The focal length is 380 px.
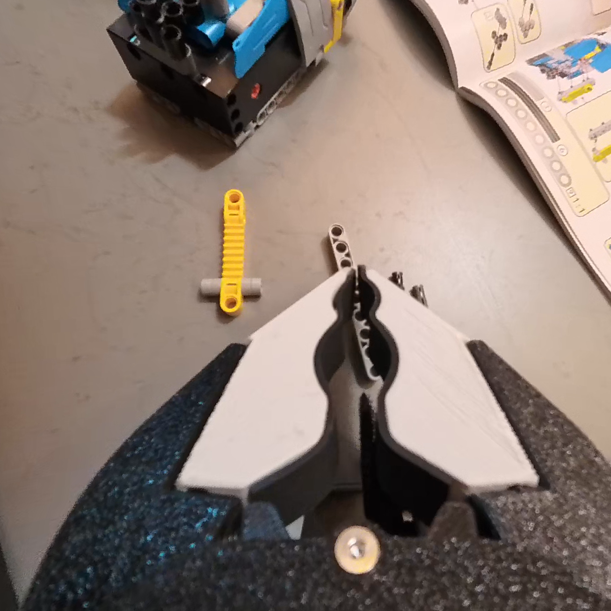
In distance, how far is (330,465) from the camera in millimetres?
73

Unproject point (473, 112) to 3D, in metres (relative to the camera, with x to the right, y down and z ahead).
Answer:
(0.094, -0.106, 0.196)

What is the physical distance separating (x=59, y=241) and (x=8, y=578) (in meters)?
0.123

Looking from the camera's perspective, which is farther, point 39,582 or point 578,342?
point 578,342

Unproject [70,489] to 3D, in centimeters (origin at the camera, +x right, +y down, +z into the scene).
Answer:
(-8.1, 6.6, 15.0)

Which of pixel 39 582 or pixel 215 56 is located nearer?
pixel 39 582

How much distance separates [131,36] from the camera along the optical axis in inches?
6.52

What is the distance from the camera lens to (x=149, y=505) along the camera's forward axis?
0.065 metres

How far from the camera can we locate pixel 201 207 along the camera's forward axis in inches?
7.15

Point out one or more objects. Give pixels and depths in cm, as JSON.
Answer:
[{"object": "grey pin", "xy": [250, 287], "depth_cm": 16.4}]

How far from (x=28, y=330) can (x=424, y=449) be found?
0.163 m

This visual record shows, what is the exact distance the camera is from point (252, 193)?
0.183 m

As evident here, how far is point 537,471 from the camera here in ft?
0.195

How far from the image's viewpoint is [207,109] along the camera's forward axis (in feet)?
0.565

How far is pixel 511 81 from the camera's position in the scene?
0.618ft

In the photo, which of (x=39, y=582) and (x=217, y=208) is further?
(x=217, y=208)

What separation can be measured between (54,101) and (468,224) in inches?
8.01

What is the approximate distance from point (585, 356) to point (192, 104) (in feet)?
0.695
